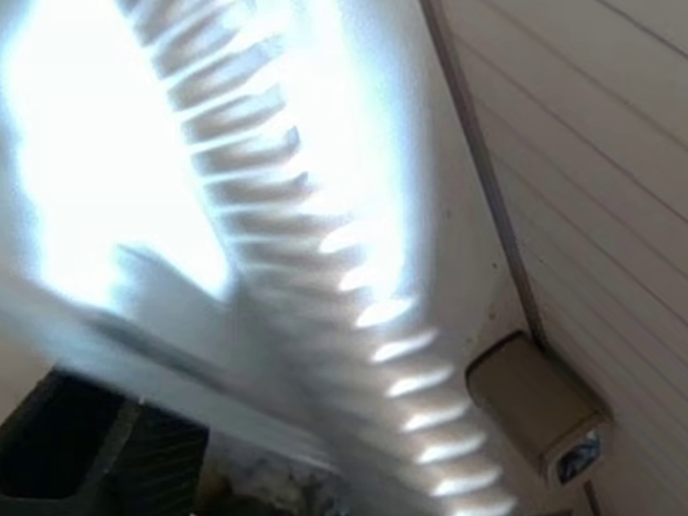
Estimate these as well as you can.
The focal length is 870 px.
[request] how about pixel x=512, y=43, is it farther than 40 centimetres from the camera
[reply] yep
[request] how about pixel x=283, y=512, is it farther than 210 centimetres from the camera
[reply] nope
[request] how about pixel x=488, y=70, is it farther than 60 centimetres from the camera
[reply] yep
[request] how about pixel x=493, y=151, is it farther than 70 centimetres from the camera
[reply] yep
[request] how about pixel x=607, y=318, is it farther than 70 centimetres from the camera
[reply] yep
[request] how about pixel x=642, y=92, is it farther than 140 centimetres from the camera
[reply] nope
